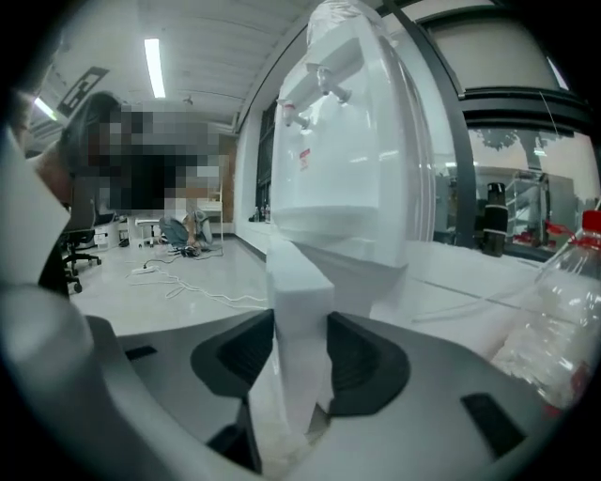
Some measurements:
What's the camera's distance to the spot at (298, 161)? A rough figure will do. Don't use digits.
Twenty-eight centimetres.
What's the camera's distance to the spot at (392, 235)? A rough figure will do. Don't use digits.
Twelve centimetres.
What's the camera's distance to the spot at (213, 200)? A rough figure will do. Don't use digits.
Two hundred seventy-three centimetres.
What's the camera's distance to the spot at (231, 159)? A rough figure will do. Don't use digits.
Two hundred eighty-eight centimetres.
